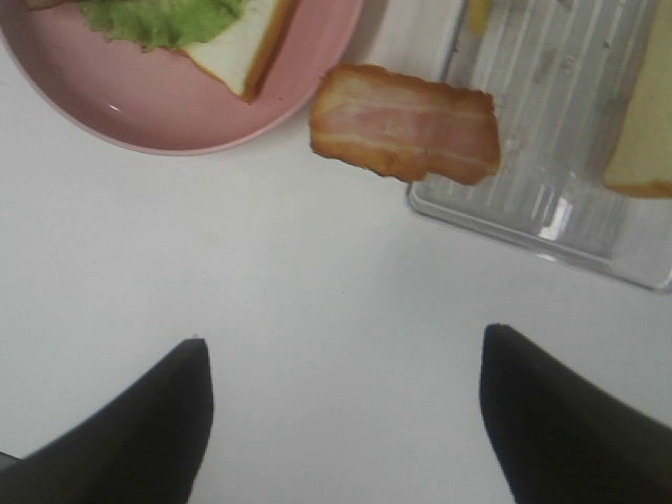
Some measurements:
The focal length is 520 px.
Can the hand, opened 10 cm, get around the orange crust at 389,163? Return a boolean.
true

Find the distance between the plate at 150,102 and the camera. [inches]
11.7 in

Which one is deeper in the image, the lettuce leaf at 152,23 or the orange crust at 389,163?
the lettuce leaf

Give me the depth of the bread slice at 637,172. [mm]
254 mm

